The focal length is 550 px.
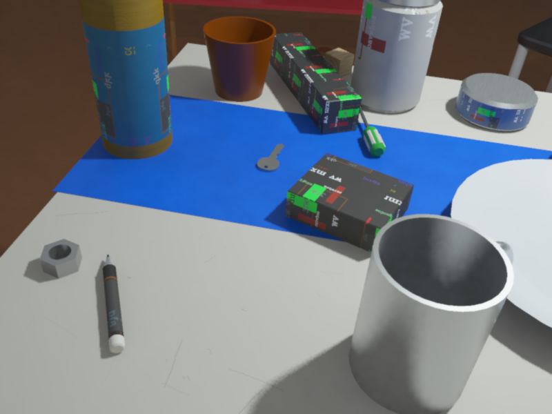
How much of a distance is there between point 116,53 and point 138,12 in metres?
0.040

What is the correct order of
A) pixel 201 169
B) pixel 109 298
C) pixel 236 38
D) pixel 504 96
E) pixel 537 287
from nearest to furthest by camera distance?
1. pixel 109 298
2. pixel 537 287
3. pixel 201 169
4. pixel 504 96
5. pixel 236 38

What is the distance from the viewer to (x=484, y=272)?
0.329 m

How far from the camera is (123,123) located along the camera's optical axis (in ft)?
1.673

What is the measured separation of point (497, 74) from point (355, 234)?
0.338 metres

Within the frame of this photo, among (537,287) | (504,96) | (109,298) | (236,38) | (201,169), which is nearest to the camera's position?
(109,298)

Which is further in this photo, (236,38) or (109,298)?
(236,38)

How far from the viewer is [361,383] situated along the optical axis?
34.7 cm

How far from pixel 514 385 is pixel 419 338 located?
0.112m

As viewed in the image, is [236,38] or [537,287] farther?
[236,38]

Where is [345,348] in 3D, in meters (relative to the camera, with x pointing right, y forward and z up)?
(0.047, 0.374, -0.097)

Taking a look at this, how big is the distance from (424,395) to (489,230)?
0.636 ft

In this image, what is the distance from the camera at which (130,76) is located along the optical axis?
48.2 cm

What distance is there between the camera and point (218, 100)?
25.15 inches

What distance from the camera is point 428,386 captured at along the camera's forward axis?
0.317 metres

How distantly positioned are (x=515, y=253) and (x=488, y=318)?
7.40 inches

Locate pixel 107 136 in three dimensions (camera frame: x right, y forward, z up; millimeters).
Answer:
(-161, 527, 67)

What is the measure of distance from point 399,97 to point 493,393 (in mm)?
361

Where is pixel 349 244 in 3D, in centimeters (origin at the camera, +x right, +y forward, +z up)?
(6.1, 45.6, -3.1)

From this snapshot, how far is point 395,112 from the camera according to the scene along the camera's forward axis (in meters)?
0.635

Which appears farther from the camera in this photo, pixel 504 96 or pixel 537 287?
pixel 504 96

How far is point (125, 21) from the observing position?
1.481 ft

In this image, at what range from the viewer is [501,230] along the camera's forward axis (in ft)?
1.550
